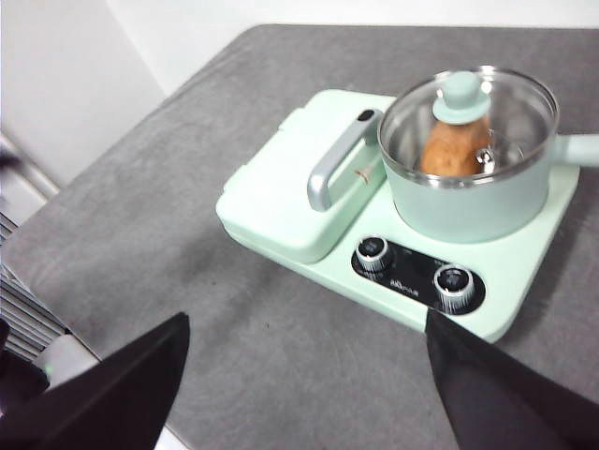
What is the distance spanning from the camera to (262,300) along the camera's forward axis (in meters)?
0.516

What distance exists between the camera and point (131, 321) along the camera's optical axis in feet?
1.847

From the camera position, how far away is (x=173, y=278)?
23.15 inches

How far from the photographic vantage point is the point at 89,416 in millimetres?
76

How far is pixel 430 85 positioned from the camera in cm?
43.4

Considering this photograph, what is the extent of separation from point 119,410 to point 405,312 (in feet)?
1.089

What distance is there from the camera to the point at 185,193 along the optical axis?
0.706m

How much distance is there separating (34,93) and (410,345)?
147.0 centimetres

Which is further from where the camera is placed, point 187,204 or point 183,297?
point 187,204

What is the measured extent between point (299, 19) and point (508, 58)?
517mm

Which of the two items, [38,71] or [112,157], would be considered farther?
[38,71]

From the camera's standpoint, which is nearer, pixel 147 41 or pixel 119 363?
pixel 119 363

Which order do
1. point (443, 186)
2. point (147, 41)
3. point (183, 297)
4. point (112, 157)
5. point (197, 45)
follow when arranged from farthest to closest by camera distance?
point (147, 41)
point (197, 45)
point (112, 157)
point (183, 297)
point (443, 186)

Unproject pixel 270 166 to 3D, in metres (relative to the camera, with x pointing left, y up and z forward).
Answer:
(0.047, 0.073, 0.534)

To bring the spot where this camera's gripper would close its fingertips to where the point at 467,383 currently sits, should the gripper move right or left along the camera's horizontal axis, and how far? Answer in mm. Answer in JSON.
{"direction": "right", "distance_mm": 35}

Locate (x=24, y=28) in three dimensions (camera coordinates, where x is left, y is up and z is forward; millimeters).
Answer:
(861, 596, 1284)

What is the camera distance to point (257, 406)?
1.419ft

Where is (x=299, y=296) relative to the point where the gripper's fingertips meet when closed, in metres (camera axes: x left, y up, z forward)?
(0.009, -0.057, 0.379)

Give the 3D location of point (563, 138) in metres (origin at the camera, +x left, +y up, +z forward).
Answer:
(-0.227, 0.076, 0.374)

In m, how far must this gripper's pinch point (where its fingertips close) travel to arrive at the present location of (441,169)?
0.304

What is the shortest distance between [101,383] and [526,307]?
41.7 centimetres

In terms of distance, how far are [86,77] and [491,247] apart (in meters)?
1.511

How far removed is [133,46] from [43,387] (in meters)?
1.349

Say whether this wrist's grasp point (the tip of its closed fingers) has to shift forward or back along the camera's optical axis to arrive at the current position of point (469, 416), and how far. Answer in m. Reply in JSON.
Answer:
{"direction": "back", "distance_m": 0.027}

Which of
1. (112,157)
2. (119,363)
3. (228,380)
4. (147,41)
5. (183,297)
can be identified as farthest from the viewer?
(147,41)

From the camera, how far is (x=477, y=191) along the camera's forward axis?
357mm

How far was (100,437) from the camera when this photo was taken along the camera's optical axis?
0.260 feet
